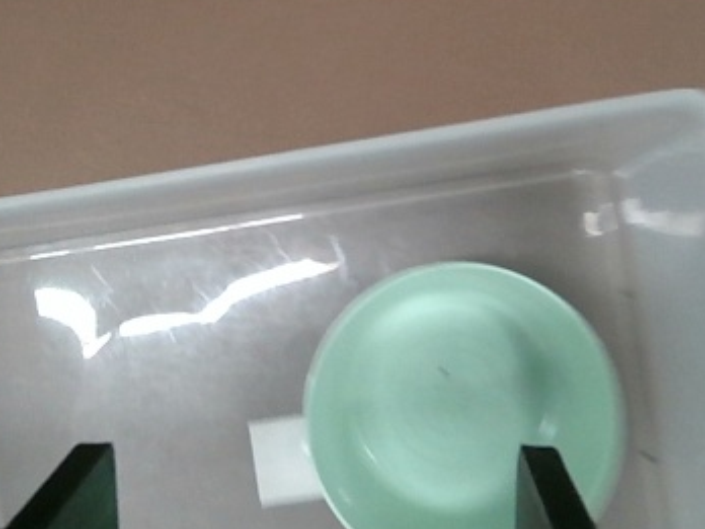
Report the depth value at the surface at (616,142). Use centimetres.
Close to 30.0 centimetres.

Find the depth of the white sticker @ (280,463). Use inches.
The camera is 13.9 inches from the white sticker @ (280,463).

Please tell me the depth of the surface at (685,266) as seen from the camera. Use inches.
11.7 inches, roughly.

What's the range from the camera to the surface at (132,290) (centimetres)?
35.2 centimetres from the camera.

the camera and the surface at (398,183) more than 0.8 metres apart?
no

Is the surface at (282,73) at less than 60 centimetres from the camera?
yes

